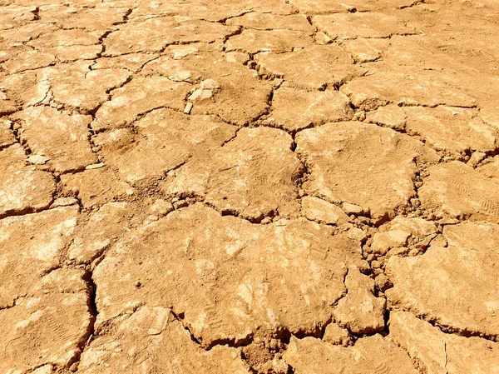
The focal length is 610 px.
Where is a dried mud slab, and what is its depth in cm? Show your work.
Position in the image: (229, 274)
Opposite edges: (94, 274), (361, 264)
Apparent size = sqrt((361 - 94)^2 + (274 - 264)^2) = 267 px
Real size ≈ 40.0 cm
Distance from the camera = focal length * real size / apparent size = 610 * 40.0 / 267 = 91.4 cm
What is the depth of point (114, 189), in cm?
106.1
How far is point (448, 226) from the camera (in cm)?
98.2
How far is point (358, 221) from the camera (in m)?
1.00
